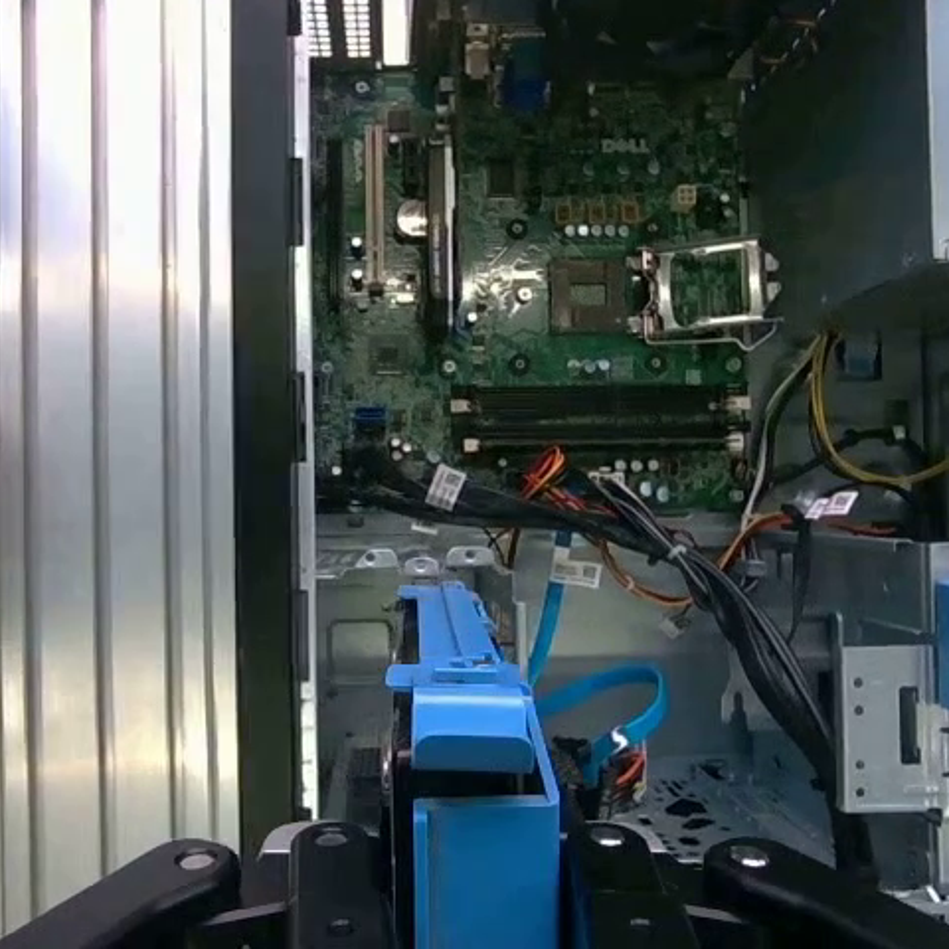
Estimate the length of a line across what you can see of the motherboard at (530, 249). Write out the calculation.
Actual span ≈ 21.5 cm
Edge pixels: (528, 40), (532, 459)
Span in the image = √((532 − 528)² + (459 − 40)²) = 419 px
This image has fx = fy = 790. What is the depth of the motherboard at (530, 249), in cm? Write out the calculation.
Distance = focal length × actual span / span in the image = 790 × 21.5 / 419 = 40.5 cm
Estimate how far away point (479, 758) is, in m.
0.114
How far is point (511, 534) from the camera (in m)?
0.379
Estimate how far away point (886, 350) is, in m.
0.443
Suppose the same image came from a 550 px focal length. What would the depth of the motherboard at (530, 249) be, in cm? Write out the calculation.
Distance = focal length × actual span / span in the image = 550 × 21.5 / 419 = 28.2 cm
